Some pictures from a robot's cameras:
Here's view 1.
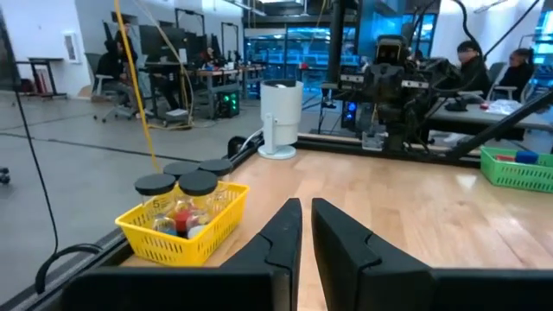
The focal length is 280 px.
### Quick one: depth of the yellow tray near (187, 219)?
0.36m

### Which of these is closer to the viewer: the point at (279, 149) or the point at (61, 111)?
The point at (279, 149)

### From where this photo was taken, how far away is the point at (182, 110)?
4.32m

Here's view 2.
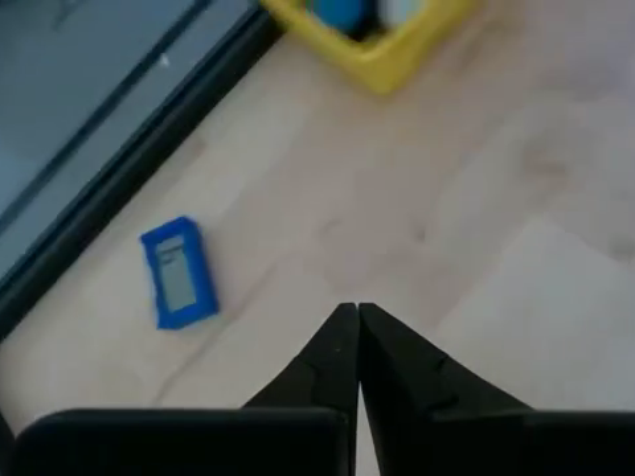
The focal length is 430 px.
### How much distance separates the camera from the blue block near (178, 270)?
0.25m

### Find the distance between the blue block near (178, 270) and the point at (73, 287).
0.09m

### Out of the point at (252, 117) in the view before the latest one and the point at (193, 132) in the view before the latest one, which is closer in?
The point at (193, 132) in the view before the latest one

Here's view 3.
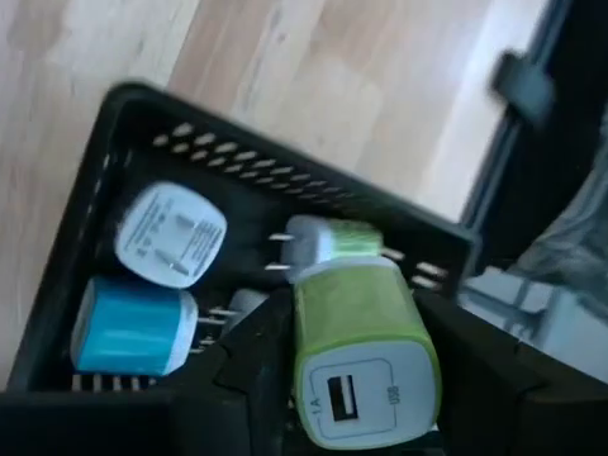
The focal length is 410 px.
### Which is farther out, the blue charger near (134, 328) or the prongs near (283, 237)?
The prongs

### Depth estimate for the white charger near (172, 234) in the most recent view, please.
0.13m

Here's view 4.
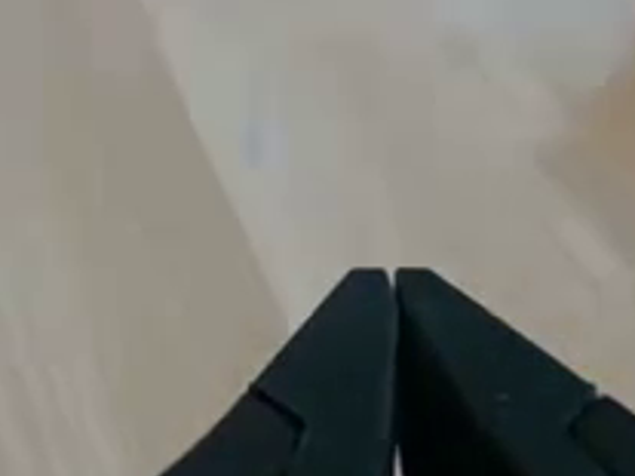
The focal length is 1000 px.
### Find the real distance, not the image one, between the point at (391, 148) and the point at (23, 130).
0.11m

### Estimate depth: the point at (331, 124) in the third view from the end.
0.27m

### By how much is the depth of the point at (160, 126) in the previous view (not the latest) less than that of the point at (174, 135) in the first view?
3.55m

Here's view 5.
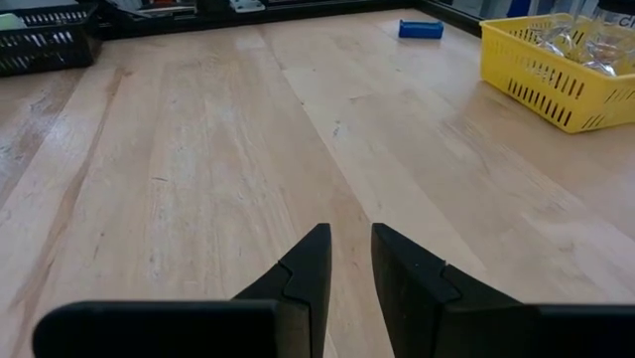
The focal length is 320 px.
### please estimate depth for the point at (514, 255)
0.18m

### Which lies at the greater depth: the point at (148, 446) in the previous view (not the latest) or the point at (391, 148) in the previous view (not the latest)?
The point at (391, 148) in the previous view (not the latest)

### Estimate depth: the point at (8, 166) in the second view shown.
1.62m

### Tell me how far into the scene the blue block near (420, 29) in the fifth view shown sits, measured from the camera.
0.46m

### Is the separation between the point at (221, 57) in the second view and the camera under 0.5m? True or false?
True

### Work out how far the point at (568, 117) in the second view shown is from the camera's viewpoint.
0.23m

